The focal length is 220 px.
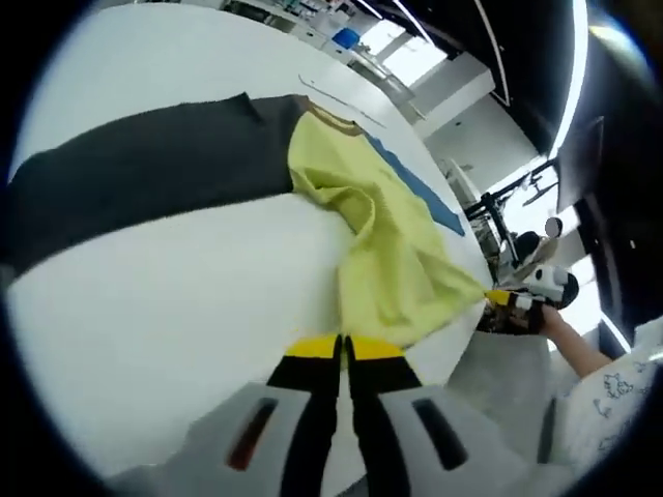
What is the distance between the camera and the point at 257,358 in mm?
114

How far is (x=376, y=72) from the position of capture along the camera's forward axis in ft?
7.590

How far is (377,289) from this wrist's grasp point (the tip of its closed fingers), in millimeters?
83

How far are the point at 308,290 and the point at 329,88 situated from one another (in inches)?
19.60

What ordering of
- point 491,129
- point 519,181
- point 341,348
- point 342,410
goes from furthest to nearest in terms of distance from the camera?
1. point 491,129
2. point 519,181
3. point 342,410
4. point 341,348

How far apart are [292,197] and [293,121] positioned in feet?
0.423

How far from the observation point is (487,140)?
3736 millimetres

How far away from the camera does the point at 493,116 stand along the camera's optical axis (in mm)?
3510

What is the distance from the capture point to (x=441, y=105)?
3.347 m

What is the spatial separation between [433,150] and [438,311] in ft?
17.591

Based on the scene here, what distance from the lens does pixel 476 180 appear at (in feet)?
13.290

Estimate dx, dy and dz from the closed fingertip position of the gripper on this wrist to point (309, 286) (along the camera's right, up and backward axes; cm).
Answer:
(-2.3, 1.6, -4.2)

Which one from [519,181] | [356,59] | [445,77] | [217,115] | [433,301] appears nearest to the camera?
[217,115]

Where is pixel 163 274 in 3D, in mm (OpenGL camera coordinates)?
(-106, -20, -96)

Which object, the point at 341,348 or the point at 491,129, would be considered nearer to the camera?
the point at 341,348

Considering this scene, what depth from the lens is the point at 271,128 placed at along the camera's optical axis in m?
0.216

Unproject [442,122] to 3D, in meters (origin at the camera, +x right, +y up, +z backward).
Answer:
(2.191, 2.569, -3.848)

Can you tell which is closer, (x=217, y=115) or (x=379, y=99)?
(x=217, y=115)

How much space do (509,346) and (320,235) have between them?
0.398 m

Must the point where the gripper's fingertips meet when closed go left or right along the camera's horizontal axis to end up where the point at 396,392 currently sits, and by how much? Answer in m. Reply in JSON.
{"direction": "right", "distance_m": 0.020}

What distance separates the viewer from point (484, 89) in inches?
117.76

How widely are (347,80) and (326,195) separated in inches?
26.31

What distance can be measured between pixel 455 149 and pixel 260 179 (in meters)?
5.356

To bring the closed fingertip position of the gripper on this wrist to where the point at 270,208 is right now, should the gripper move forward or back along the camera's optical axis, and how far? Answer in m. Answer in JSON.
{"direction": "forward", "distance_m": 0.050}

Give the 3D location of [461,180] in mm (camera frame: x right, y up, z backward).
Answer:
(1291, 654, -2034)

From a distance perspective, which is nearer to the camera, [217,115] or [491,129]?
[217,115]

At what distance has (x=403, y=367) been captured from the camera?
2.96 inches
